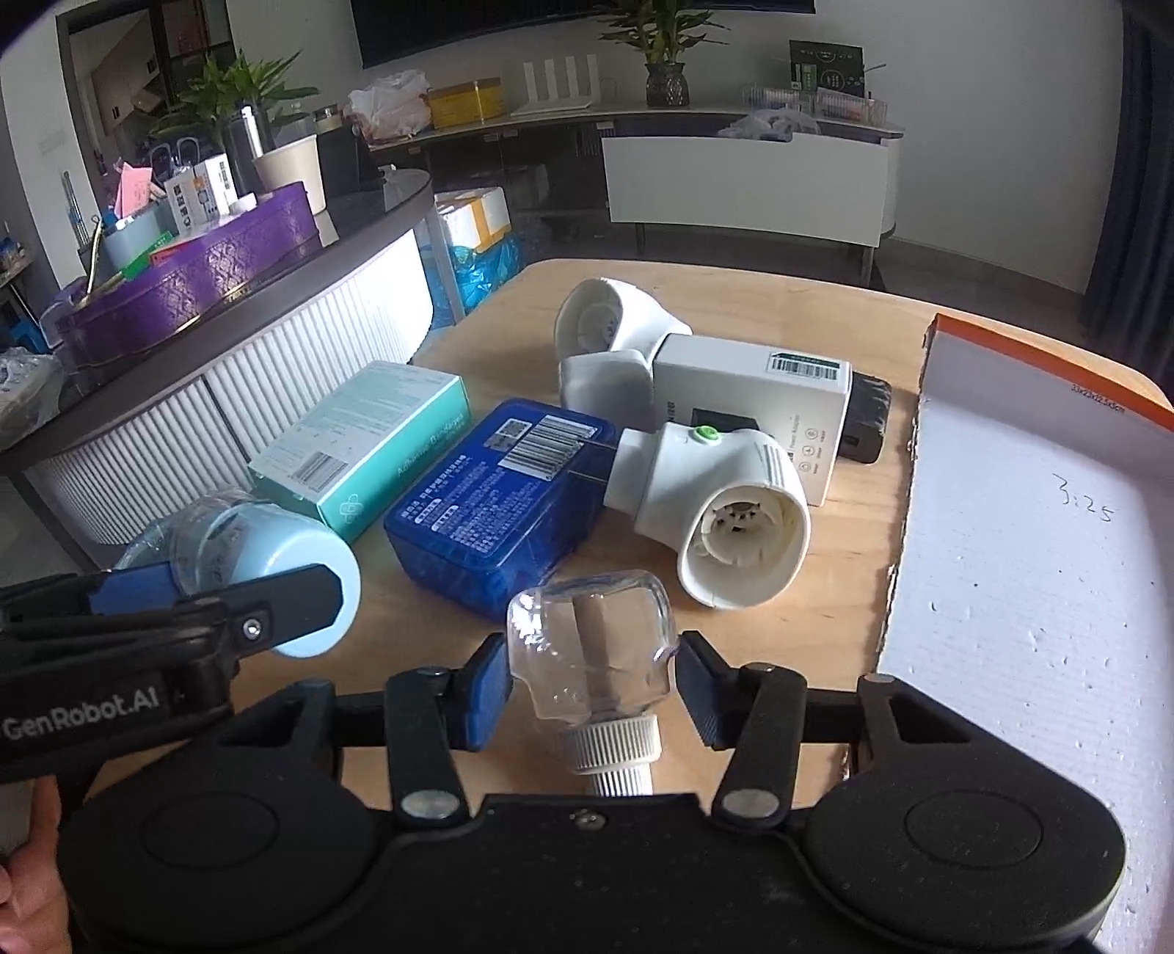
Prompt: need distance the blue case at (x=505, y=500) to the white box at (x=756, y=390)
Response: About 99 mm.

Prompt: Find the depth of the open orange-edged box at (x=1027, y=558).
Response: About 178 mm.

